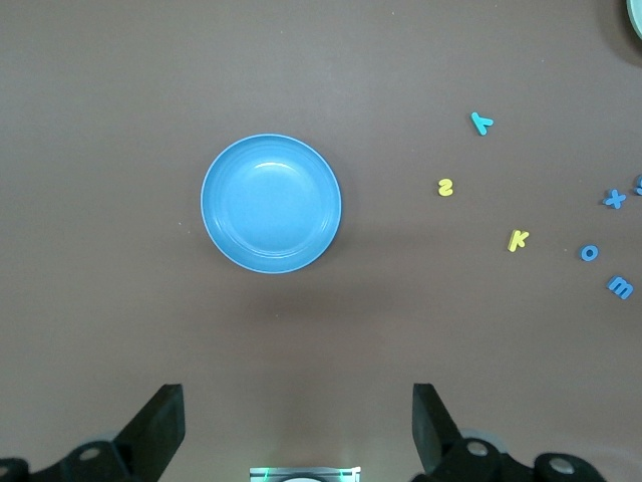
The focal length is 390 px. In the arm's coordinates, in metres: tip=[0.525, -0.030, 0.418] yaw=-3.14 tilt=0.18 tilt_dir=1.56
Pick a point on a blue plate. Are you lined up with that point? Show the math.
Blue plate: pixel (271, 195)
Going straight down, the gripper lands at: (317, 212)
Error right in the image ≈ -0.066 m
Error up in the image ≈ 0.026 m
Image right, in the arm's axes = (cos(yaw), sin(yaw)) = (cos(-3.14), sin(-3.14)) = (-1.000, -0.002)
Image up, in the arm's axes = (-sin(yaw), cos(yaw)) = (0.002, -1.000)
Move = error right × image right + error up × image up = -0.066 × (-1.000, -0.002) + 0.026 × (0.002, -1.000) = (0.066, -0.026) m
Target = tip + move = (0.525, -0.030) + (0.066, -0.026) = (0.591, -0.056) m
Distance to move = √(0.066² + (-0.026)²) = 0.071 m
Lined up (within 0.02 m)? 0.071 ≥ 0.02, so no
